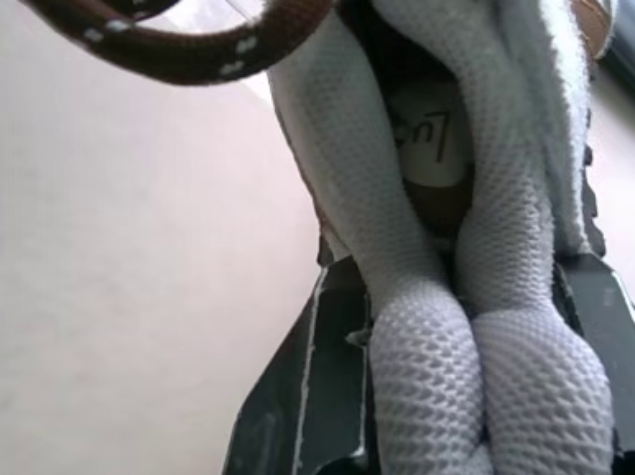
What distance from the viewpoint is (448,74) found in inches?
2.62

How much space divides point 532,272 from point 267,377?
0.03 meters

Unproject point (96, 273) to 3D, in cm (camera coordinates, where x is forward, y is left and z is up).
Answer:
(22.1, 7.2, -1.1)

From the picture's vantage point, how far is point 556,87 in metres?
0.06

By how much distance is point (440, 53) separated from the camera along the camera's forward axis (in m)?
0.06

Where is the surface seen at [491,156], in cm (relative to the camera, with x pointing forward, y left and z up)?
(6.3, -1.7, 0.8)

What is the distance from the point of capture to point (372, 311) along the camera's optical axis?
68 mm

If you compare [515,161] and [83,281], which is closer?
[515,161]

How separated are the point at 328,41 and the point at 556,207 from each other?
0.097 ft

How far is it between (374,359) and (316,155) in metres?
0.02

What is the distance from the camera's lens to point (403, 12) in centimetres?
6.2

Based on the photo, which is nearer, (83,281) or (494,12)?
(494,12)

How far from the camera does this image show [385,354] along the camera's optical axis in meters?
0.06

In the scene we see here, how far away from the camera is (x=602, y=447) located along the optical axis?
0.05m

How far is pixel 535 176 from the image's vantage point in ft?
0.20

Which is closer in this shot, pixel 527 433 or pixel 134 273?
pixel 527 433

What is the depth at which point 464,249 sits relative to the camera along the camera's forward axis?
0.07 m

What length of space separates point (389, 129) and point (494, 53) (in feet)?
0.04

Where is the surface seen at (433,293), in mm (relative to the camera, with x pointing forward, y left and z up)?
(63, -11, -6)

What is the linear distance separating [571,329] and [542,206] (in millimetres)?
13

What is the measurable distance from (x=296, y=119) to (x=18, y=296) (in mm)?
170
